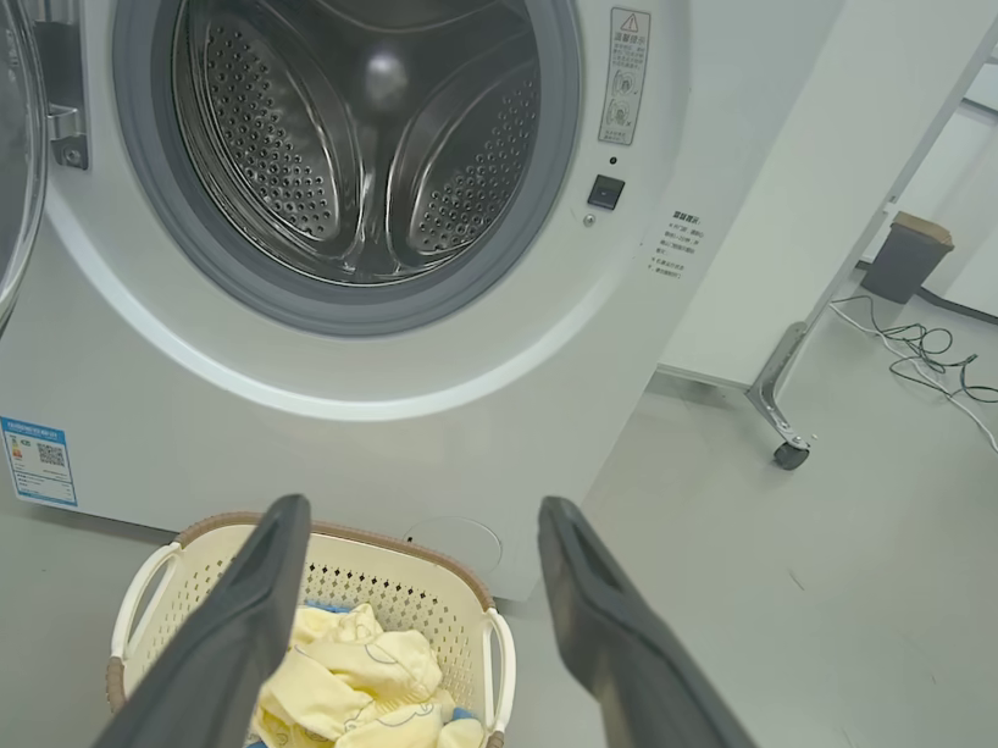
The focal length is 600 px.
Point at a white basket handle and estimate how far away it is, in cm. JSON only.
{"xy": [500, 624], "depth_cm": 48.6}
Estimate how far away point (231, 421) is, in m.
0.55
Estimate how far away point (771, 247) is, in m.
1.08
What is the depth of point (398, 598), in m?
0.57
